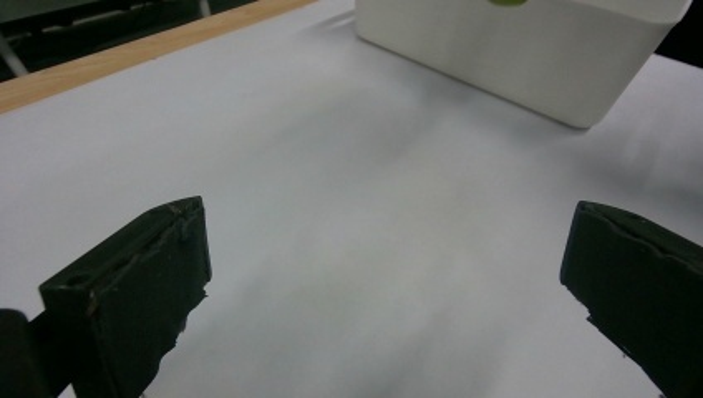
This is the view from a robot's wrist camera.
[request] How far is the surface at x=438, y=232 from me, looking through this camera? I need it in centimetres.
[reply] 23.2
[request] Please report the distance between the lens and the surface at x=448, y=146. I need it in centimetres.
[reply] 28.8
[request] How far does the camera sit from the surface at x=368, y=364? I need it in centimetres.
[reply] 17.8
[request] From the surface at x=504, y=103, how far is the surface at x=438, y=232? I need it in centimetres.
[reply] 17.2
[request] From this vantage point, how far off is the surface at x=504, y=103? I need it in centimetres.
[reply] 33.3
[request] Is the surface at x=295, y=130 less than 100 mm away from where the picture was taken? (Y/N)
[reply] N
